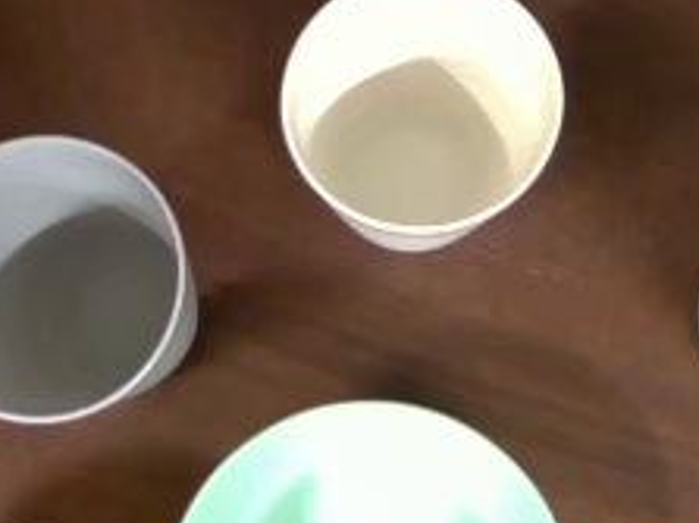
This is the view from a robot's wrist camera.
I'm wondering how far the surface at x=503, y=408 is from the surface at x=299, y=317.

77 millimetres.

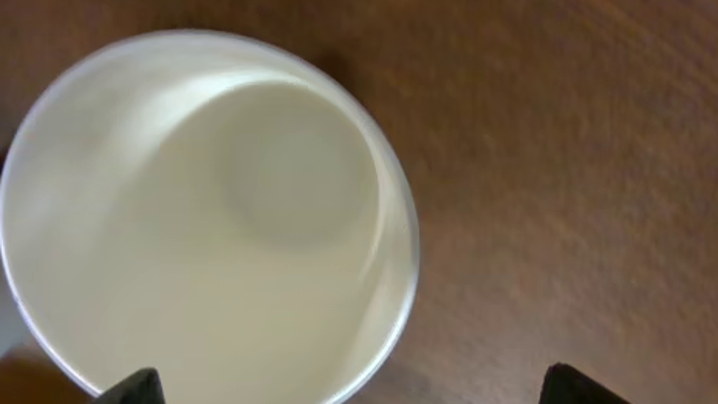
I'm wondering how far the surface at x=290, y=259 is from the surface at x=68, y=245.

79 millimetres.

